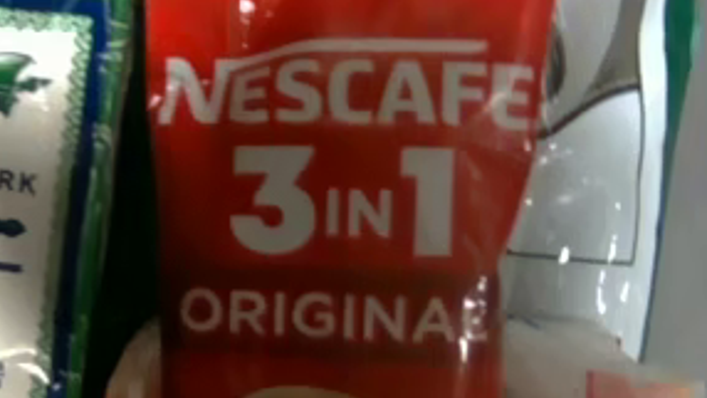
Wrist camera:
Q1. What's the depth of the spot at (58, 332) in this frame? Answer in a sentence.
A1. From the viewpoint of this photo, the spot at (58, 332) is 6.2 cm away.

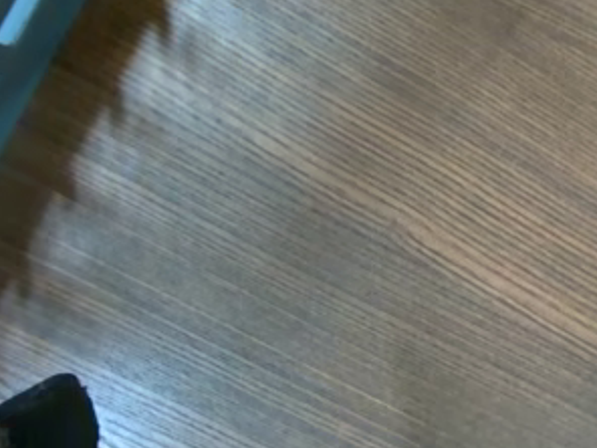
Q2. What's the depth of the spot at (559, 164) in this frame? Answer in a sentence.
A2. From the viewpoint of this photo, the spot at (559, 164) is 24.0 cm away.

